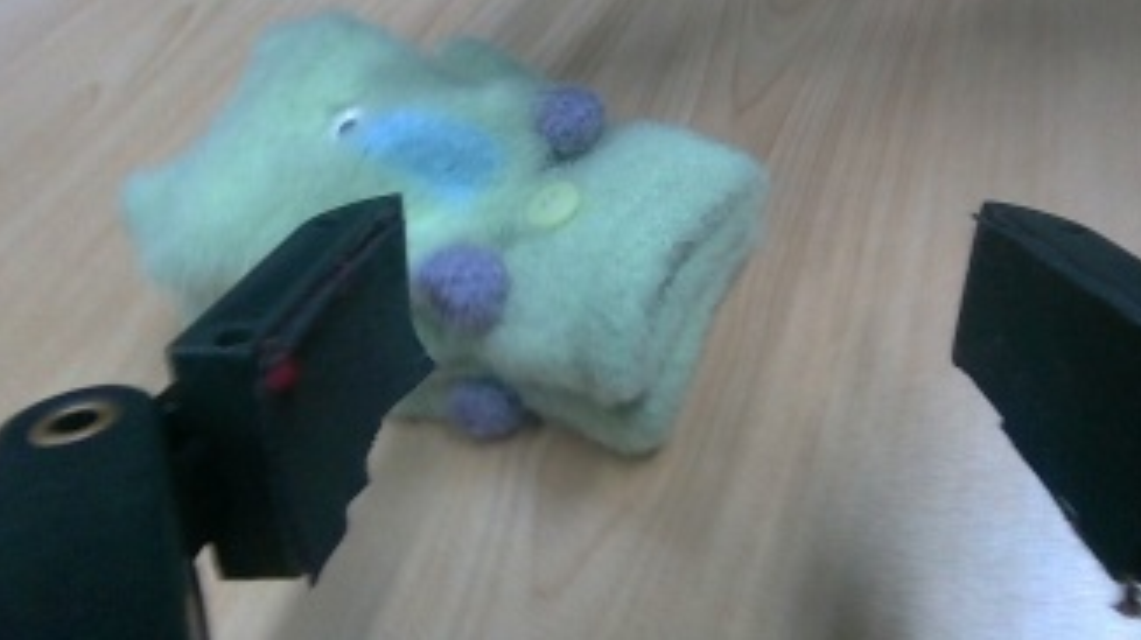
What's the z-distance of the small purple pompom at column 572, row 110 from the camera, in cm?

approx. 14.8 centimeters

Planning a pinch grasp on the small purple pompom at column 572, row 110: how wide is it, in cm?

approx. 1.3 centimeters

